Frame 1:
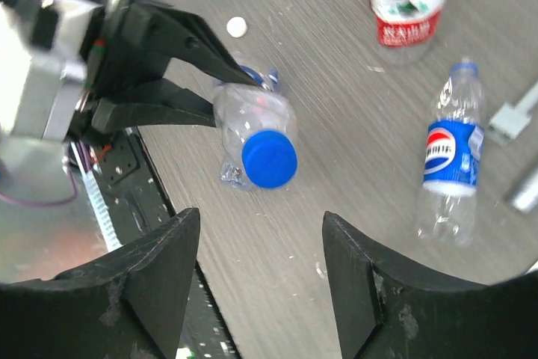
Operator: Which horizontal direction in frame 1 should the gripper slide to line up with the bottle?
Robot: right
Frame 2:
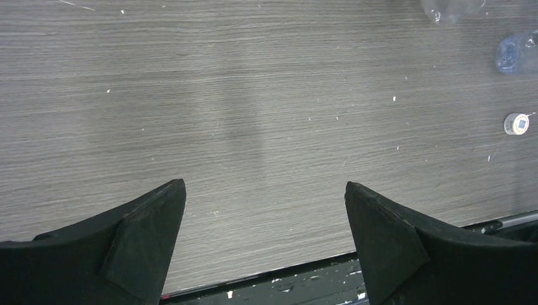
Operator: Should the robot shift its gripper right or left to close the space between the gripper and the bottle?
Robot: right
